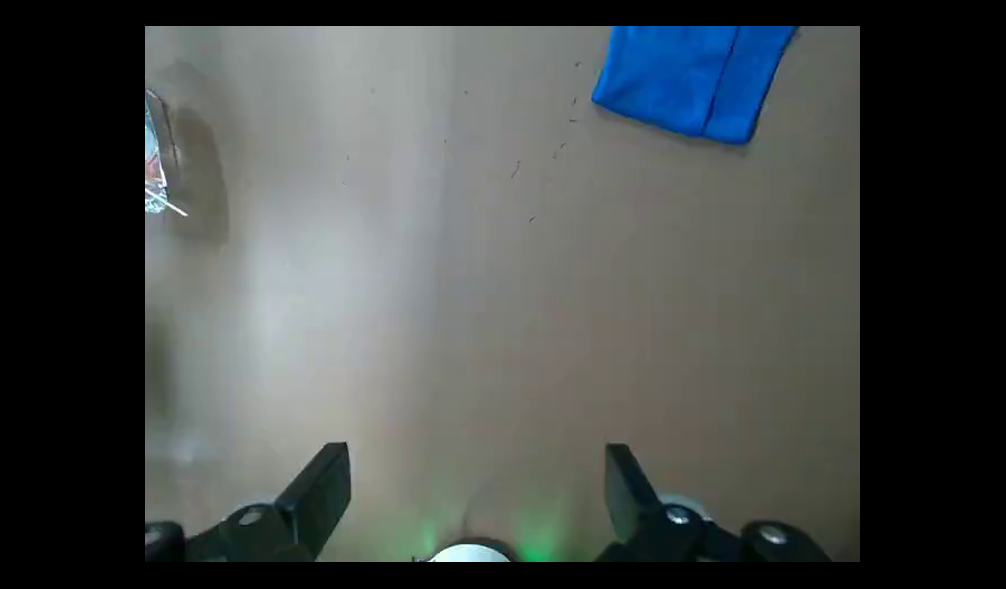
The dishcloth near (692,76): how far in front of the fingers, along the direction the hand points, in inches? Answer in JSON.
{"answer_in": 12.4}
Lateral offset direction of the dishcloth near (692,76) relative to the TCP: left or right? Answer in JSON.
{"answer": "right"}
